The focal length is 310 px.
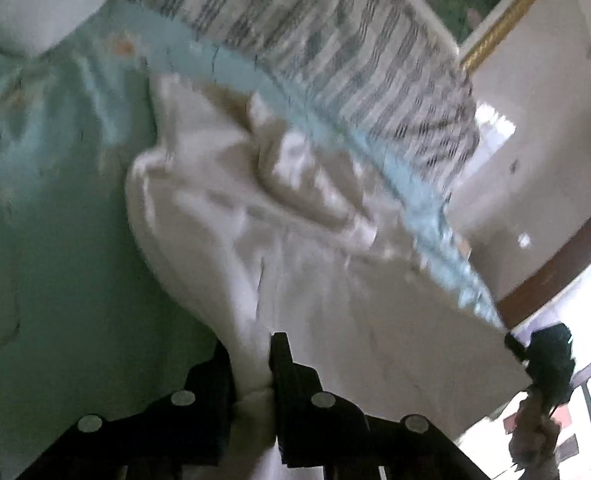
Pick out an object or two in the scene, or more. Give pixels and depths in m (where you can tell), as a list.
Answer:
- small white cloth [10,12]
- large white garment [309,285]: 0.297 m
- striped pillow [309,17]: 0.537 m

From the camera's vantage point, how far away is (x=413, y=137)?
89.5 cm

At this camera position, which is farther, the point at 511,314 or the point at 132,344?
the point at 511,314

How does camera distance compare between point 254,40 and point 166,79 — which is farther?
point 254,40

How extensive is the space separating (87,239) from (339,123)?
0.68 m

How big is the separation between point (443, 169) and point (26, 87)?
1179mm

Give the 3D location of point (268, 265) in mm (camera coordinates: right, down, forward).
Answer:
(-24, 23, 275)

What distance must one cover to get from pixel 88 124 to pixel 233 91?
0.27 m

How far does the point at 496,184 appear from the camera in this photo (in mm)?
1531

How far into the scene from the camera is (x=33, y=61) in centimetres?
21.9

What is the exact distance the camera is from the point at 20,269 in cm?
12.0

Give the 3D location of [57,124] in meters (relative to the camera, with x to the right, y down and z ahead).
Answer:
(-0.206, -0.110, 0.200)

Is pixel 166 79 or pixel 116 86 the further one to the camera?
pixel 166 79

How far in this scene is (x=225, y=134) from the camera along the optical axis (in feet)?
1.20

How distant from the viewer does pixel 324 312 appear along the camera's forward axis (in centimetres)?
28.8

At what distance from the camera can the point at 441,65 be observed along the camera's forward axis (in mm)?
776

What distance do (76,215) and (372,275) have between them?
341mm

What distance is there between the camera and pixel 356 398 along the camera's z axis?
0.24 meters
